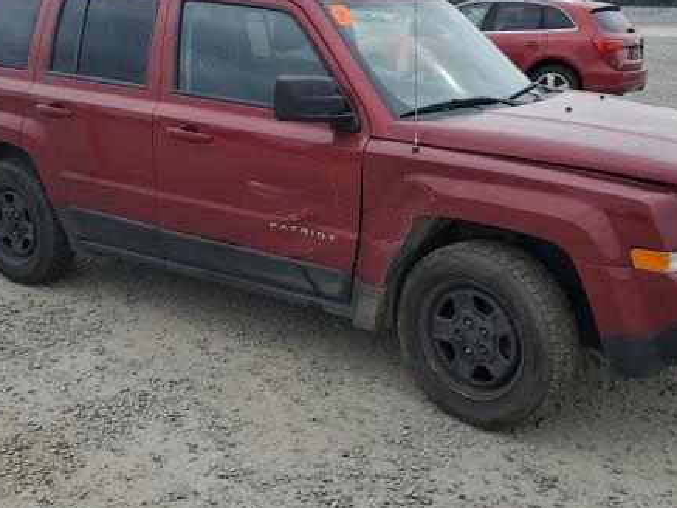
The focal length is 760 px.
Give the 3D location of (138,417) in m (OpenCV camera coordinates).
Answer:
(-0.88, 0.72, 3.41)

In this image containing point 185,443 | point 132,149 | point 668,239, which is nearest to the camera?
point 668,239

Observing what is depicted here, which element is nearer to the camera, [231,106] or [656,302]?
[656,302]

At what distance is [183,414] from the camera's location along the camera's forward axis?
11.2 ft

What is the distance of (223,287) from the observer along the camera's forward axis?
482 centimetres

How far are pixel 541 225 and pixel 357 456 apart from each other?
1.19 meters

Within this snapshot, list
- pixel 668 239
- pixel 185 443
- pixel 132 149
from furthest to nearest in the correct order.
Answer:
pixel 132 149, pixel 185 443, pixel 668 239

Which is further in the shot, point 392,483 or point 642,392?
point 642,392

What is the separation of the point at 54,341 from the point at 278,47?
1.99m

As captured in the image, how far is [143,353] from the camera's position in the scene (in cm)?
399

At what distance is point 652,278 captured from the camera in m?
2.75

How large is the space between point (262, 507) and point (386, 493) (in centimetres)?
46

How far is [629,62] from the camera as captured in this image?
10.4m

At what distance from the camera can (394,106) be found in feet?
10.9

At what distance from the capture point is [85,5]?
4.20 meters

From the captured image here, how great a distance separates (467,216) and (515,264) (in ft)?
0.89

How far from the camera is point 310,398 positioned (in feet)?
11.7

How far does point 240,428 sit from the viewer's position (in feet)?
10.9

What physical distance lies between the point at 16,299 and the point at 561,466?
10.9 ft

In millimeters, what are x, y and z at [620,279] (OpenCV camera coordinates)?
(1044, 94, 2790)

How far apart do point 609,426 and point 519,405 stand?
505mm

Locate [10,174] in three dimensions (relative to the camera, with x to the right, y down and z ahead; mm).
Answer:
(-2011, -491, 4635)
